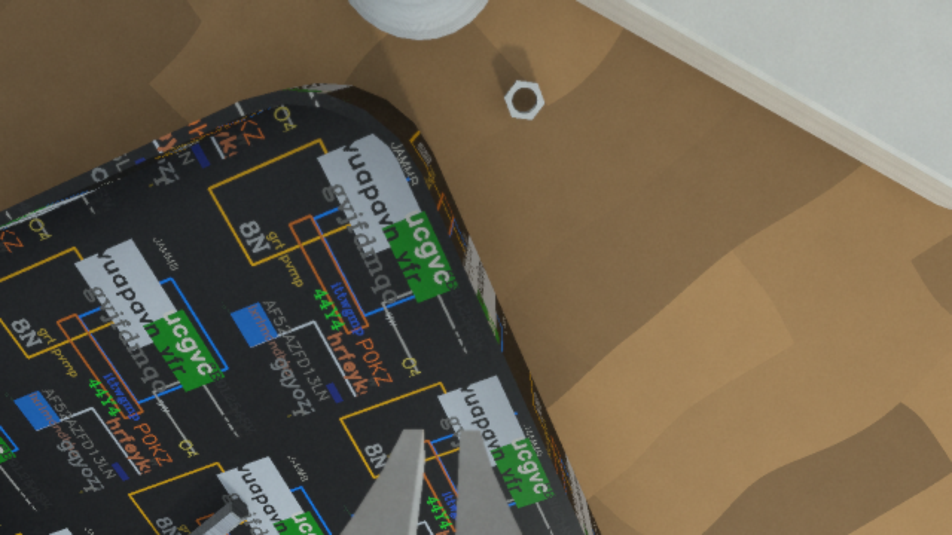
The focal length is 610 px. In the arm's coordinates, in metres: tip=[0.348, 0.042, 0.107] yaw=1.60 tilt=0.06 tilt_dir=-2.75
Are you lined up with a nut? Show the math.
Nut: at (534, 109)
Where the gripper would land: (462, 286)
Offset right in the picture ~ 0.019 m
Offset up in the picture ~ 0.041 m
Picture right, in the arm's axes = (cos(yaw), sin(yaw)) = (cos(1.60), sin(1.60)) = (-0.029, 1.000)
Picture up, in the arm's axes = (-sin(yaw), cos(yaw)) = (-1.000, -0.029)
Move = offset right * picture right + offset up * picture up = 0.019 * (-0.029, 1.000) + 0.041 * (-1.000, -0.029) = (-0.042, 0.018) m
New position = tip + move = (0.348, 0.042) + (-0.042, 0.018) = (0.306, 0.060) m
Distance to move = sqrt((-0.042)**2 + 0.018**2) = 0.046 m
Lined up (within 0.02 m)? 0.046 >= 0.02, so no
